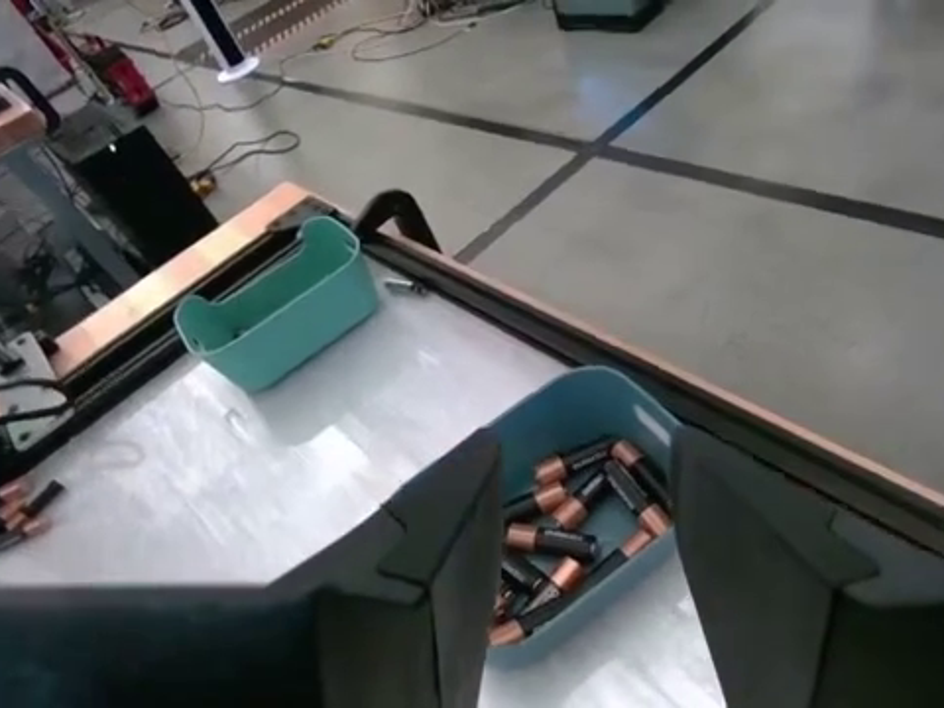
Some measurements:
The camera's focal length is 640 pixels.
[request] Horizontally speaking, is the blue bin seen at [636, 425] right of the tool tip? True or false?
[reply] true
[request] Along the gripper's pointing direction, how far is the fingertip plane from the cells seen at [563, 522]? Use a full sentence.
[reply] The forward distance from the fingertips along the gripper's axis to the cells seen at [563, 522] is 19.5 centimeters.
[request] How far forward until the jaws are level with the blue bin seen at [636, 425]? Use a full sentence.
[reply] Looking down the gripper's axis, the fingertips are behind the blue bin seen at [636, 425] by 22.4 centimeters.
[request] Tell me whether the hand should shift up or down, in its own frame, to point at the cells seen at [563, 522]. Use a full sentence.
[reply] In the gripper's own frame, the vertical direction toward the cells seen at [563, 522] is down.
